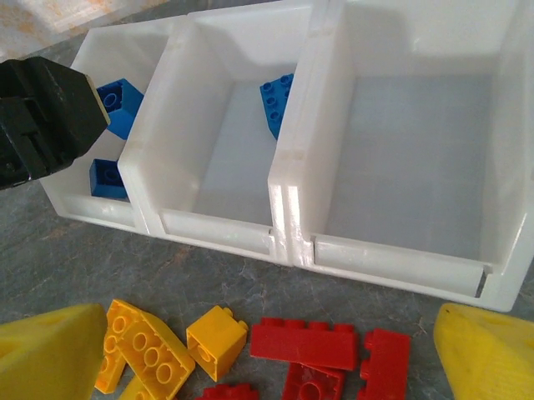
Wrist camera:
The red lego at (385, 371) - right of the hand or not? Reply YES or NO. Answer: YES.
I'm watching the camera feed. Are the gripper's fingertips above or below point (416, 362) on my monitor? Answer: Above.
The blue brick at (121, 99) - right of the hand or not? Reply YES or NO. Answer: NO.
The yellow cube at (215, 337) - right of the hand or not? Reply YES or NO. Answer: NO.
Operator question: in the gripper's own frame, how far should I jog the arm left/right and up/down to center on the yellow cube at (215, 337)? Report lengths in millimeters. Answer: left by 38 / down by 110
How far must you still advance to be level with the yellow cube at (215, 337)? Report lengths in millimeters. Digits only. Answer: 88
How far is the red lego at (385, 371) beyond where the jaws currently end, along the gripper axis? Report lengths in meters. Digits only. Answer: 0.049
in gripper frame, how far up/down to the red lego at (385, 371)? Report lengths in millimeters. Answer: down by 91
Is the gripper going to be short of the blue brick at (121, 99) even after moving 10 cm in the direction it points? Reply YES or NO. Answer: YES.
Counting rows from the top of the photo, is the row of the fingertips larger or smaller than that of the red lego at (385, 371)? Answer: Smaller.
